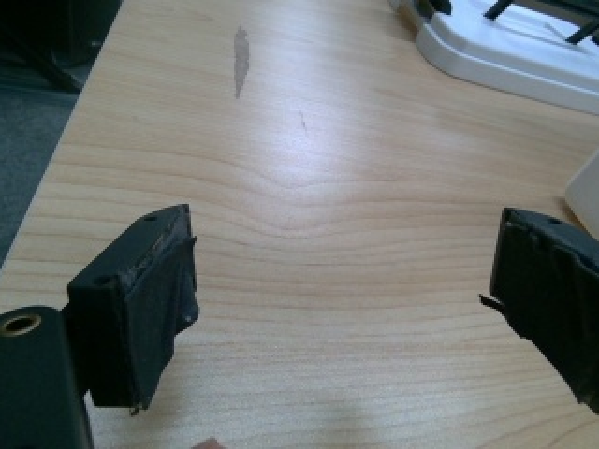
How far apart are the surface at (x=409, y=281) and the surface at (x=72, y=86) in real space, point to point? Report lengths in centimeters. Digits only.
133.8
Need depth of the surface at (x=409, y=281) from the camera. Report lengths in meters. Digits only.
0.158
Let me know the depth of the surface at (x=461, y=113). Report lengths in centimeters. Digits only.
28.1
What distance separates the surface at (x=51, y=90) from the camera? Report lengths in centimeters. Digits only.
119.8
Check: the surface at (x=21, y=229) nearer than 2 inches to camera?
No
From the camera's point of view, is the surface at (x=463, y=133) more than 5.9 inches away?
Yes
